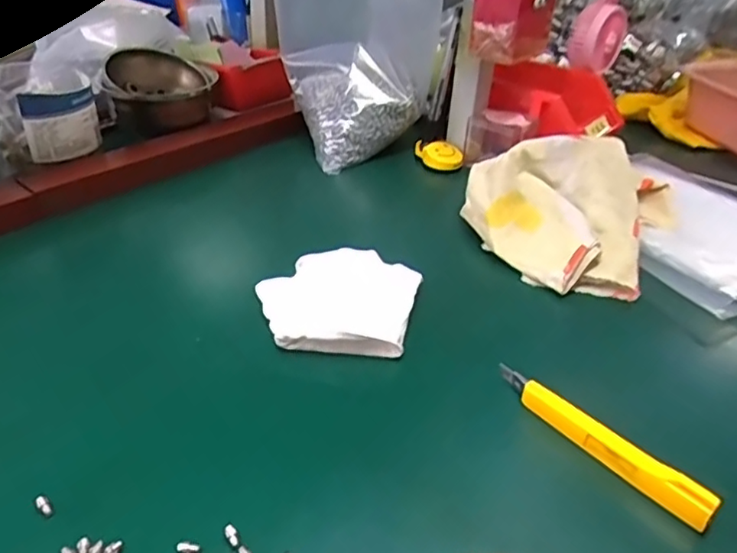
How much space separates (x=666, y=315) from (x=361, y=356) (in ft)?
0.784

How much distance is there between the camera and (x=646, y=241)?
525mm

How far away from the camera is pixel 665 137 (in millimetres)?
786

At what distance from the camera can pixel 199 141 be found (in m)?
0.708

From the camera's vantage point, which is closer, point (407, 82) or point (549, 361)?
point (549, 361)

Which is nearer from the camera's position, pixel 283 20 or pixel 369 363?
pixel 369 363

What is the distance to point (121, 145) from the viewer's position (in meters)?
0.677

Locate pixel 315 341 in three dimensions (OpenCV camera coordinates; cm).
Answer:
(-3.5, 4.3, 39.8)

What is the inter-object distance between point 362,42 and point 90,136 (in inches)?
11.54

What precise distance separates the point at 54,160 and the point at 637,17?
845mm

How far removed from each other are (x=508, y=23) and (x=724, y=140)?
373 millimetres

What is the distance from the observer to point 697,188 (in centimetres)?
59.6

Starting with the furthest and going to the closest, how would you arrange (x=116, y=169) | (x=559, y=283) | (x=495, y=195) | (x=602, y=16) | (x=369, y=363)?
(x=602, y=16) → (x=116, y=169) → (x=495, y=195) → (x=559, y=283) → (x=369, y=363)

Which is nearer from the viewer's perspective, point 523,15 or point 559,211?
point 559,211

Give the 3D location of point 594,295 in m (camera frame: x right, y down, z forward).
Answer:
(0.178, 0.015, 0.480)

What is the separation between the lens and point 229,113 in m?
0.709

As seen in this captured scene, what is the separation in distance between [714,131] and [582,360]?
0.503 metres

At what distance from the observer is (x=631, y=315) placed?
46.5 centimetres

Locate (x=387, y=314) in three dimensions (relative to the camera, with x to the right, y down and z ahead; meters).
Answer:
(0.013, 0.026, 0.419)

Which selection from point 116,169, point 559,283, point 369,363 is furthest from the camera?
point 116,169

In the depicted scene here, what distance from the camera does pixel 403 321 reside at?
16.47 inches

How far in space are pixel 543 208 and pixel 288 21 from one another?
1.199 feet

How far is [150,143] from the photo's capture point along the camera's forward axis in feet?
2.264
